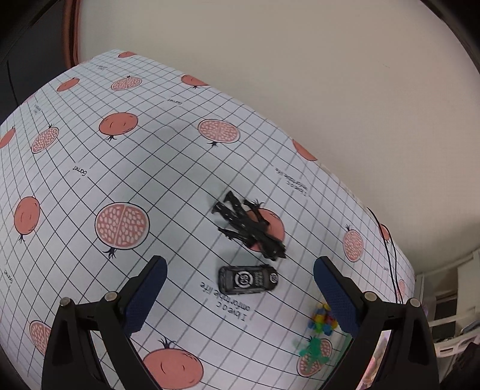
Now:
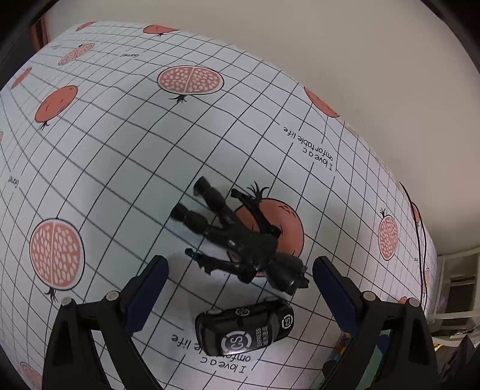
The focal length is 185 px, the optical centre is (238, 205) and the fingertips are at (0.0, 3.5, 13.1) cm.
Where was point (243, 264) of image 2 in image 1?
[249, 238]
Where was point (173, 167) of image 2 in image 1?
[211, 185]
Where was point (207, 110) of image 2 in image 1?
[230, 154]
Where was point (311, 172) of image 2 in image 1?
[291, 196]
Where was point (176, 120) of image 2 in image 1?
[212, 158]
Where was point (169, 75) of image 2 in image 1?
[205, 125]
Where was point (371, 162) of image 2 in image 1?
[340, 192]
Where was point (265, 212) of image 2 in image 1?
[262, 214]
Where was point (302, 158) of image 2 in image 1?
[286, 187]
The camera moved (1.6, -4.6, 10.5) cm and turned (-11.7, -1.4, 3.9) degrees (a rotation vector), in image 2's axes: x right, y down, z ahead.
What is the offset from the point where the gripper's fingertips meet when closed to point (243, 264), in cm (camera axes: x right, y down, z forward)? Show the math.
Match in image 1: (249, 238)
Lens distortion: small
With the camera's turn undone = (249, 238) rotated by (11.7, 1.4, -3.9) degrees = (254, 199)
Disparity in y = 199 - 264 = -65 px
Pixels from centre = 199 - 205 = -6 px
Depth = (focal length * move down - pixels from centre * move ahead) / disparity = (185 * (-4.6) - (-6) * 10.5) / (-65) = (-851 - (-63)) / (-65) = -788 / (-65) = 12.1 cm
Right of the camera = (x - centre x) * depth / focal length = (243 - 238) * 12.1 / 185 = 0.3 cm
Down from the camera = (y - centre y) * depth / focal length = (264 - 205) * 12.1 / 185 = 3.9 cm
Offset = (right, down, depth) - fingertips = (0.3, 3.9, 12.1) - (0.0, 3.5, 13.1) = (0.3, 0.4, -1.0) cm
Between the fingers? yes
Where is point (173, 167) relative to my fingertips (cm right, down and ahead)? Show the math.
Match in image 1: (211, 185)
Lens distortion: small
With the camera's turn undone = (211, 185) rotated by (11.7, 1.4, -3.9) degrees = (212, 147)
Disparity in x = 212 - 173 = 39 px
Pixels from centre = 212 - 238 = -26 px
Depth = (focal length * move right - pixels from centre * move ahead) / disparity = (185 * 1.6 - (-26) * 10.5) / 39 = (296 - (-273)) / 39 = 569 / 39 = 14.6 cm
Right of the camera ~ -5.5 cm
Down from the camera ~ -3.3 cm
Offset = (right, down, depth) - fingertips = (-5.5, -3.3, 14.6) - (0.0, 3.5, 13.1) = (-5.5, -6.8, 1.5) cm
Between the fingers? no
